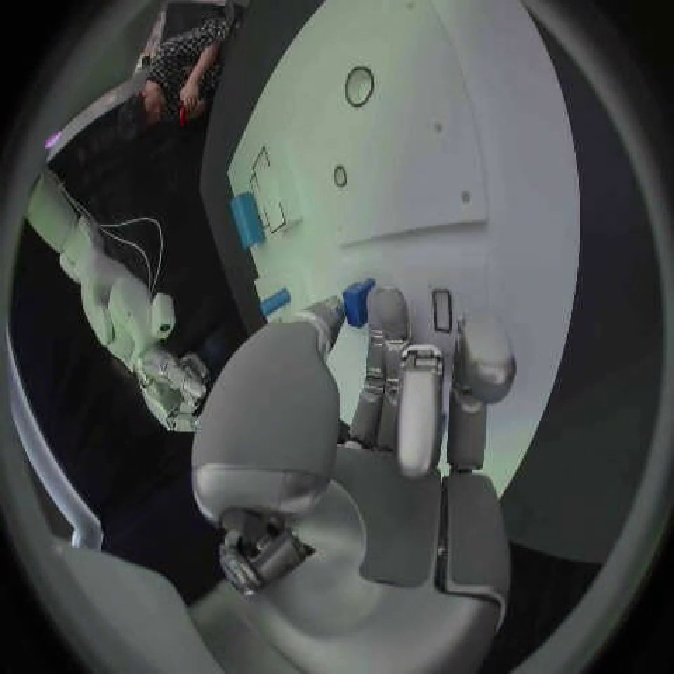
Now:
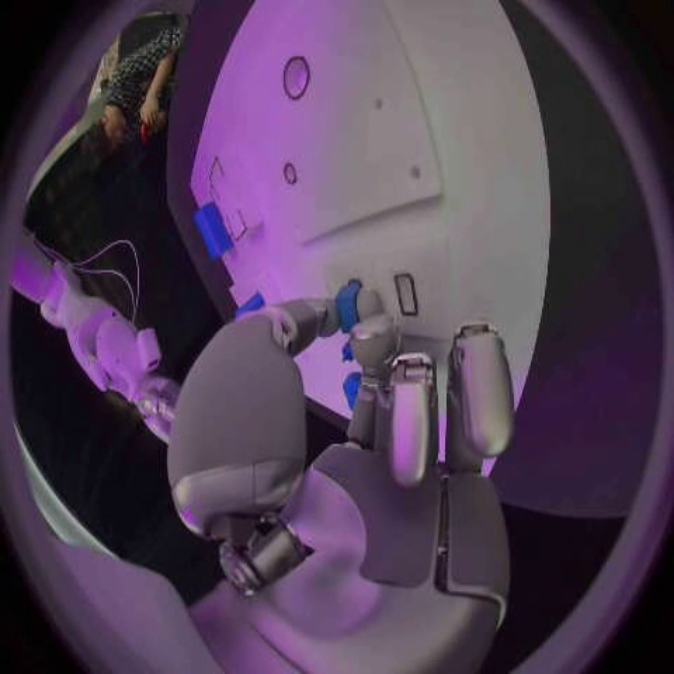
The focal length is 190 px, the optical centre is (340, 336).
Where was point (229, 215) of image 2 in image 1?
[267, 207]
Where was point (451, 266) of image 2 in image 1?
[487, 289]
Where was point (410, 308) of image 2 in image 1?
[444, 324]
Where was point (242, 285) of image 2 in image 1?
[268, 279]
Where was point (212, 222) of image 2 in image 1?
[247, 212]
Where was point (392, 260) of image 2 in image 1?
[432, 275]
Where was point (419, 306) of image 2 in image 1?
[453, 324]
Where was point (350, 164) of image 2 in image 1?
[403, 179]
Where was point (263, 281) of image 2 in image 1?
[292, 278]
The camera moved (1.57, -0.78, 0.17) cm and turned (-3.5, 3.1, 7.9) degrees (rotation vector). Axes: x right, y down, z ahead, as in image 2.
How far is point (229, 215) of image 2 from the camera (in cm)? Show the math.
Same point in image 1: (267, 207)
Lens distortion: too large to triangulate
Depth ≈ 16.4 cm
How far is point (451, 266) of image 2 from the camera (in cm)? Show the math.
Same point in image 1: (487, 289)
Lens distortion: too large to triangulate
Depth ≈ 9.0 cm
